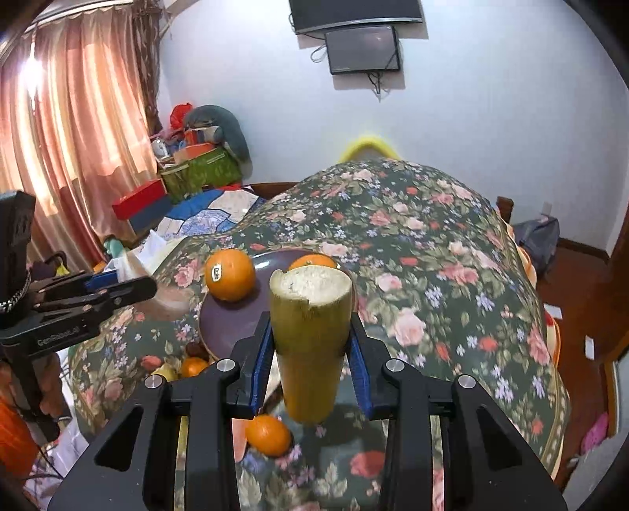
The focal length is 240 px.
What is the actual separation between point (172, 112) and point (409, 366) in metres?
2.349

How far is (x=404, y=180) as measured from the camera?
55.4cm

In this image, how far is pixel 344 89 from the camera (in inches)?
45.44

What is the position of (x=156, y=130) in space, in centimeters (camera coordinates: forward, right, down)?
(155.9, -128.1, -110.7)

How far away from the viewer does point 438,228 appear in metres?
0.402

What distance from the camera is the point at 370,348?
8.9 cm

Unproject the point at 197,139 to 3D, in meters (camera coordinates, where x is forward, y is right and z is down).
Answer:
(1.454, -0.785, -0.866)

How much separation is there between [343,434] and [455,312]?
18.7cm

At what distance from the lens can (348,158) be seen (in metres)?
1.410

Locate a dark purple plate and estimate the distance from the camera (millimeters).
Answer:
[236, 318], 287 millimeters

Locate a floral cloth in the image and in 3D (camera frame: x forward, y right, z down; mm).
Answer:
(433, 256), at (344, 196, -7)

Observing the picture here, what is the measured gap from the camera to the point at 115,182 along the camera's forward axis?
128.3 centimetres

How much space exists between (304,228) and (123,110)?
1.854m

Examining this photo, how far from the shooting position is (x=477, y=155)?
1058mm

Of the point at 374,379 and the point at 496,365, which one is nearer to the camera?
the point at 374,379

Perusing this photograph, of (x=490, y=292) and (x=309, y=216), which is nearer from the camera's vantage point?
(x=490, y=292)

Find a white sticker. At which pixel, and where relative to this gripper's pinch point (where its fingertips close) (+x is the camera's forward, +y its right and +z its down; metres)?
(217,273), offset (0.149, -0.109, -0.021)

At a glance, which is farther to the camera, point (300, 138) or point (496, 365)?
point (300, 138)

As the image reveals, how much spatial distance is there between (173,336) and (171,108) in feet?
7.499

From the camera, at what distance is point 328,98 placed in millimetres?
1224
